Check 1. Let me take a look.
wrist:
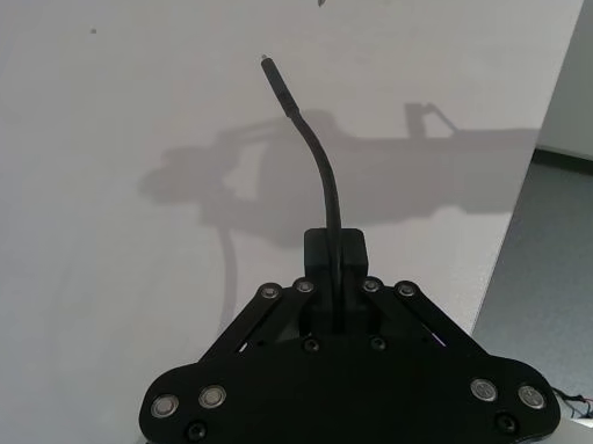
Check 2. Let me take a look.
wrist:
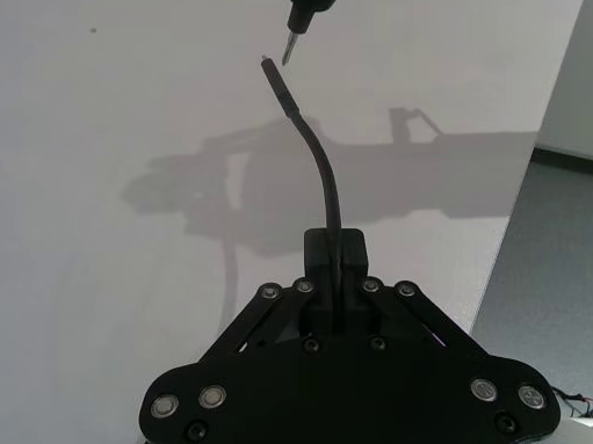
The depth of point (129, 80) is 32.1 centimetres.
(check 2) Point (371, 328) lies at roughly 14.5 centimetres from the camera.
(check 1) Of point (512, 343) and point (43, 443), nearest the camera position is point (43, 443).
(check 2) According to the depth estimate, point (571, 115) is 113.5 centimetres from the camera.
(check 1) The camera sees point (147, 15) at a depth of 36.1 centimetres.
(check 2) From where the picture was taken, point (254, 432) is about 9.3 centimetres away.
